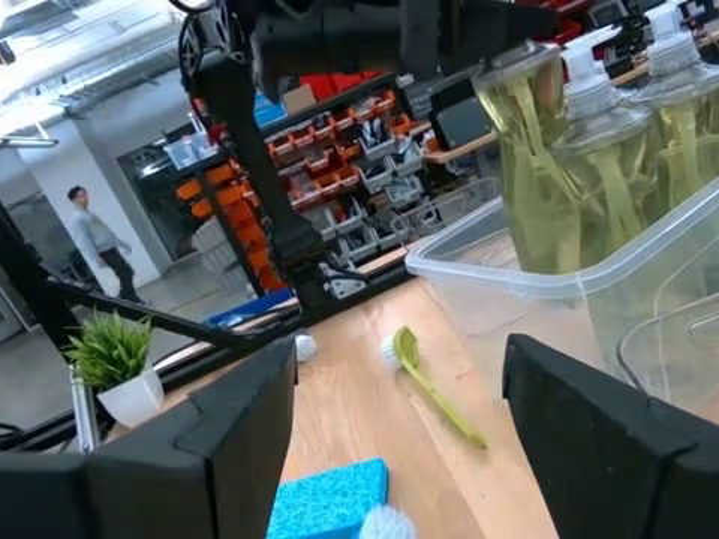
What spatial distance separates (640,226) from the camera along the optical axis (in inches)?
12.23

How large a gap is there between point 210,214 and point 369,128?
1157 mm

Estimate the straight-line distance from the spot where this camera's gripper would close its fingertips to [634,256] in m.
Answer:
0.190

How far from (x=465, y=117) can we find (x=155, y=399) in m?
2.063

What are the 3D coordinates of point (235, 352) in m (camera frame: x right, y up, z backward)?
(-0.196, -0.132, -0.757)

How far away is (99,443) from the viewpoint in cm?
67.2

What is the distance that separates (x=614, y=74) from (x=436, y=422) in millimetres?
2571

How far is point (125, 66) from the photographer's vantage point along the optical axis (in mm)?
4616

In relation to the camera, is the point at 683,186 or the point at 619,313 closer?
the point at 619,313

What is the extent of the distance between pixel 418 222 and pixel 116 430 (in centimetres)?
197.1

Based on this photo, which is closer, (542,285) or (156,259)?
(542,285)

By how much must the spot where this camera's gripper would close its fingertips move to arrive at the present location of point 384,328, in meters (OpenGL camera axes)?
(0.025, -0.061, -0.540)

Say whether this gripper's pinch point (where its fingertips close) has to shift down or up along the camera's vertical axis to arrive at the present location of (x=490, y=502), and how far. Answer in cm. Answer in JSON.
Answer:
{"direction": "down", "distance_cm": 13.9}

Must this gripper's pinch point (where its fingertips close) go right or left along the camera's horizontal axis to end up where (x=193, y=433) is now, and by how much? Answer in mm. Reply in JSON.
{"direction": "left", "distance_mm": 30}

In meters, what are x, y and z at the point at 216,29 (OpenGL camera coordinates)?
(-0.159, 0.268, -0.530)

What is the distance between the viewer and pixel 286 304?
88.5 cm

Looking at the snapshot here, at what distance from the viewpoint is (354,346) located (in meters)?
0.641

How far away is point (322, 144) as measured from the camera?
7.728 feet

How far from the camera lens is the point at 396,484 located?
377mm

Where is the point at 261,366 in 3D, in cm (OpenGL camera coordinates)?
(-1.8, -1.8, -8.7)

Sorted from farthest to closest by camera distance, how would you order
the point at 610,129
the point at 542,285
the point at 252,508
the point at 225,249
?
the point at 225,249 > the point at 610,129 > the point at 542,285 > the point at 252,508

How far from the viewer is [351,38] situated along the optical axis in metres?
0.339

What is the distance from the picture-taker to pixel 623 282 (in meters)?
0.264

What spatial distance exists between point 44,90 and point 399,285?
16.938ft

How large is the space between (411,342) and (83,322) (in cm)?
50.4

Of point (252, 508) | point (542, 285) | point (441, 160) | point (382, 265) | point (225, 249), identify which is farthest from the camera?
point (225, 249)

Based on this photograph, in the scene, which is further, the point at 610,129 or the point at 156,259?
the point at 156,259
